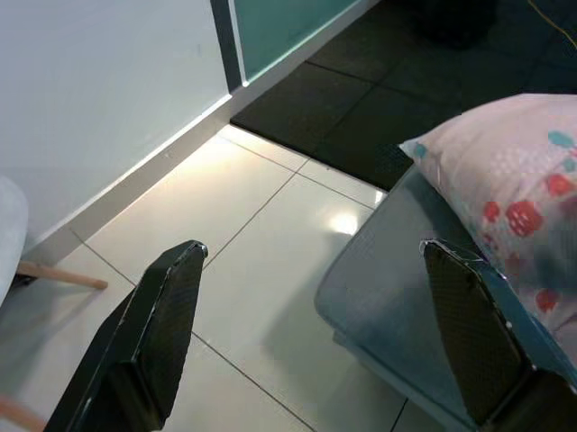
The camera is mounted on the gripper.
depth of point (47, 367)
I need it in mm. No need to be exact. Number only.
804

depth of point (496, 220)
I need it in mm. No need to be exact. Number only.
408

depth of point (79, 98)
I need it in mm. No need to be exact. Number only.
847

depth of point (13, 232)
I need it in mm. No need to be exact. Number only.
564

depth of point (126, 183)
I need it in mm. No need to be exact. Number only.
1053

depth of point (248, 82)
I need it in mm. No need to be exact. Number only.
1307

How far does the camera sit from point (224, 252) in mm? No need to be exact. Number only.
973

